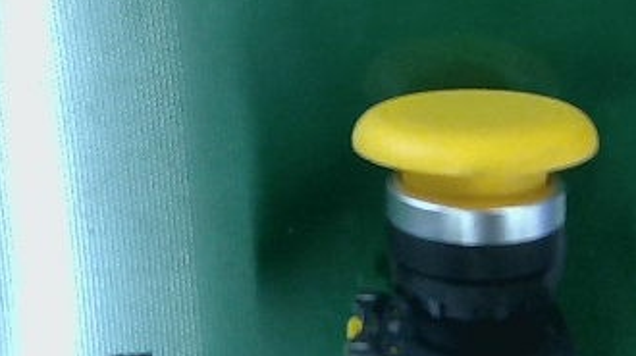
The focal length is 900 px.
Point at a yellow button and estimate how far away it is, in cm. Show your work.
Location: (463, 147)
Opposite edges: (353, 148), (596, 148)
Apparent size = 596 - 353 = 243 px
Real size ≈ 4.2 cm
Depth = focal length * real size / apparent size = 900 * 4.2 / 243 = 15.6 cm
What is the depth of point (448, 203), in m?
0.15
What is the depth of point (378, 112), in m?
0.16
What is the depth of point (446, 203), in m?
0.15
